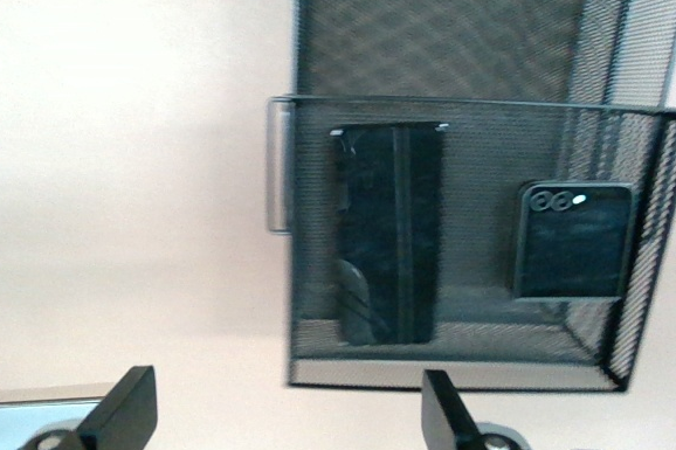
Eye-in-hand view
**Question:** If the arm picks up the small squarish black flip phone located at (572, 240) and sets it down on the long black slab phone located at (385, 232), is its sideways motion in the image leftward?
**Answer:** yes

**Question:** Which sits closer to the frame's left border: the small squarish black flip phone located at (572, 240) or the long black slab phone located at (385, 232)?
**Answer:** the long black slab phone

